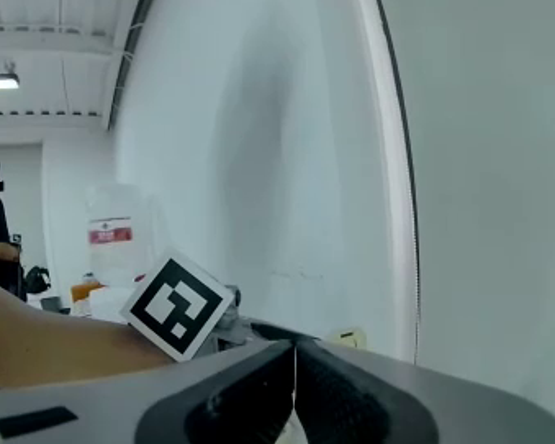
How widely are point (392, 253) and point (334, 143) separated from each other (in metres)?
0.198

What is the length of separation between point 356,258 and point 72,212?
3.945 meters

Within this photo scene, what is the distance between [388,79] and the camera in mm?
356

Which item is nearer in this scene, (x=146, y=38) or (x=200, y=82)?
(x=200, y=82)

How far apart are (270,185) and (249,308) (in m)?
0.244

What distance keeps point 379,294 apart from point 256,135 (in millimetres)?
317

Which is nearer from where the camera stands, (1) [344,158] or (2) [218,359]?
(2) [218,359]

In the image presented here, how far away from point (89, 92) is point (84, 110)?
1.865ft

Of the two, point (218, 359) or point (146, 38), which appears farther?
point (146, 38)

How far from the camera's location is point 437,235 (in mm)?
326

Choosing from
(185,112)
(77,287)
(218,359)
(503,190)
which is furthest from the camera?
(77,287)

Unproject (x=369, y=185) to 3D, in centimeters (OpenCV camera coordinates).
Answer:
(12.5, -4.9, 32.2)

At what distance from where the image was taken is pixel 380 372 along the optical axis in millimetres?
74

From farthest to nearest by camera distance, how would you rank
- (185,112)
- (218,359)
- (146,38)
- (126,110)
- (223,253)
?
(126,110) > (146,38) > (185,112) > (223,253) > (218,359)

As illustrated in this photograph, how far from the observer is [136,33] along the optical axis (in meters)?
1.593

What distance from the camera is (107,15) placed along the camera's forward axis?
1439mm

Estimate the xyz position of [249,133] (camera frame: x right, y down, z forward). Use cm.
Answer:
(-4.9, -15.3, 41.4)

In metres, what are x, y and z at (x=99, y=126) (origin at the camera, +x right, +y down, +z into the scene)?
(-2.653, -1.379, 3.115)

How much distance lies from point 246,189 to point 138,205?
81.8 centimetres

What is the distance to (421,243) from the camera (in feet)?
1.138

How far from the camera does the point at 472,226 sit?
11.28 inches

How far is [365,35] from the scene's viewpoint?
35.3cm

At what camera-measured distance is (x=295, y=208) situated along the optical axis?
1.112 feet
